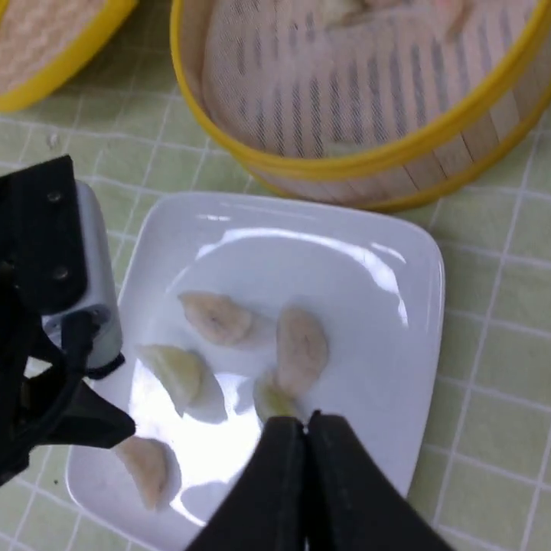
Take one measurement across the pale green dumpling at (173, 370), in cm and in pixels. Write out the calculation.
True size ≈ 3.2 cm
Opposite edges: (159, 381), (197, 355)
Size in the image = √((197 − 159)² + (381 − 355)²) = 46 px
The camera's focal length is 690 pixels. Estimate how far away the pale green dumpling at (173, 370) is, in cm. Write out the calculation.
Distance = focal length × true size / size in the image = 690 × 3.2 / 46 = 48.0 cm
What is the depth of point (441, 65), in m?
0.434
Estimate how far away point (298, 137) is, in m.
0.465
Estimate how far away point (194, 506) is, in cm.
45.3
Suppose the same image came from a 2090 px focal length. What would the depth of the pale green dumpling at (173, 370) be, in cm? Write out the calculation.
Distance = focal length × true size / size in the image = 2090 × 3.2 / 46 = 145.4 cm
